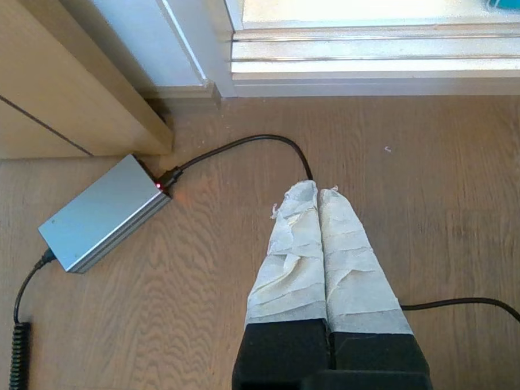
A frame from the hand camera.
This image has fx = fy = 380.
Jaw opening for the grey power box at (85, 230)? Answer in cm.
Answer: 11 centimetres
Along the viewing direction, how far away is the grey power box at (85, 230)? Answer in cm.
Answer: 67 centimetres
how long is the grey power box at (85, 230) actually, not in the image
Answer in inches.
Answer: 9 inches
